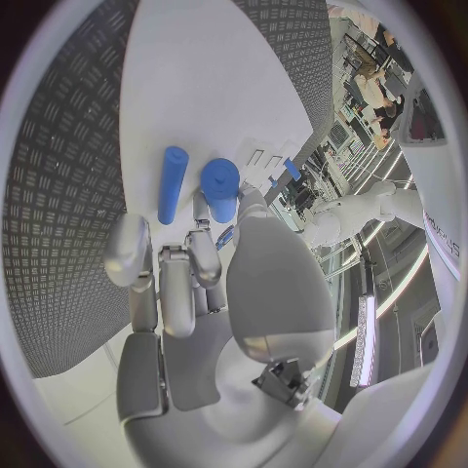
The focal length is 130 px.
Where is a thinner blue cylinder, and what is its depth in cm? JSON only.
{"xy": [172, 182], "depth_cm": 6.9}
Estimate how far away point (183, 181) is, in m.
0.10
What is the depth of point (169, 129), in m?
0.06
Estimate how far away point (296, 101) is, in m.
0.12
